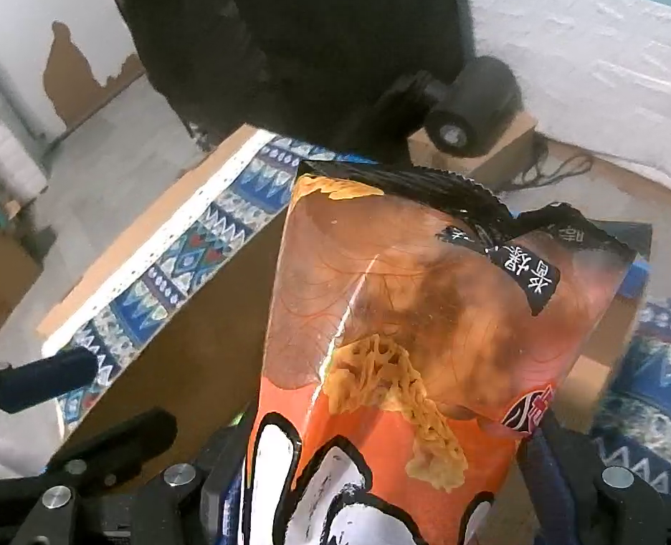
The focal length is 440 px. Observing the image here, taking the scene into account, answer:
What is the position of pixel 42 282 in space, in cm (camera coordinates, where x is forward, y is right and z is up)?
(124.1, -98.3, -2.8)

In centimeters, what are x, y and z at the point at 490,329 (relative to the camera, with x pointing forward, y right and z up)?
(7.8, 2.9, -1.1)

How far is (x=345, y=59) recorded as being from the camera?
682mm

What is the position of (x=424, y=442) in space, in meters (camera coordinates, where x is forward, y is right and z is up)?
(0.075, 0.015, -0.031)

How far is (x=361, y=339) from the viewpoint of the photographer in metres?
0.08

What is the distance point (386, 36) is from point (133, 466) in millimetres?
764

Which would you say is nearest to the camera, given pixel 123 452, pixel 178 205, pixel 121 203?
pixel 123 452

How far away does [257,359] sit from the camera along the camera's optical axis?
0.33 metres

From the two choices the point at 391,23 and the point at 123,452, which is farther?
the point at 391,23

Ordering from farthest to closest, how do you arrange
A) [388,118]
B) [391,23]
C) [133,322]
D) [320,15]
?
1. [388,118]
2. [391,23]
3. [320,15]
4. [133,322]

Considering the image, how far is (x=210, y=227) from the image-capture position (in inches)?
19.45

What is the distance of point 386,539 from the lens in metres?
0.07

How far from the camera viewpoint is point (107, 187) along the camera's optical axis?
1455 mm

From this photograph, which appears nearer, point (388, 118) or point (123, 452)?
point (123, 452)

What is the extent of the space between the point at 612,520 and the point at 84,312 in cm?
52.4

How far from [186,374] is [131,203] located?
4.001 ft

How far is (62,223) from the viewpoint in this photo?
1.42m

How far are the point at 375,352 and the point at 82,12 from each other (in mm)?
2581

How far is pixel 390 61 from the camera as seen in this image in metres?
0.74

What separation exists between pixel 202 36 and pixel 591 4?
656 millimetres

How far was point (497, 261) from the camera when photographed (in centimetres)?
7.9

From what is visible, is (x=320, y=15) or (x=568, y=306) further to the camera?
(x=320, y=15)

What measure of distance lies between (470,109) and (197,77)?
498mm
